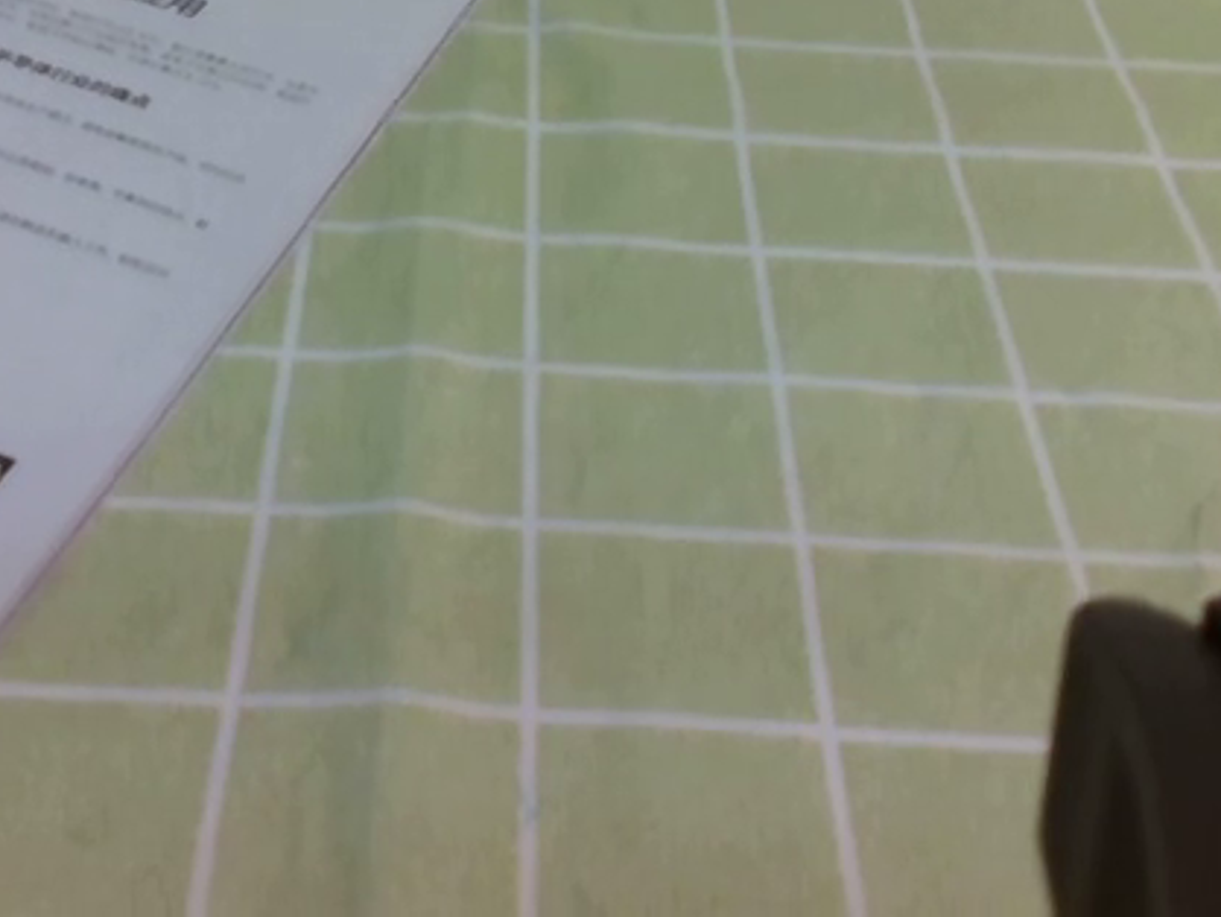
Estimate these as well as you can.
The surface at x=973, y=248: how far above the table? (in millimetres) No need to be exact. Approx. 0 millimetres
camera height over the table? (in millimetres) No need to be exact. Approx. 238 millimetres
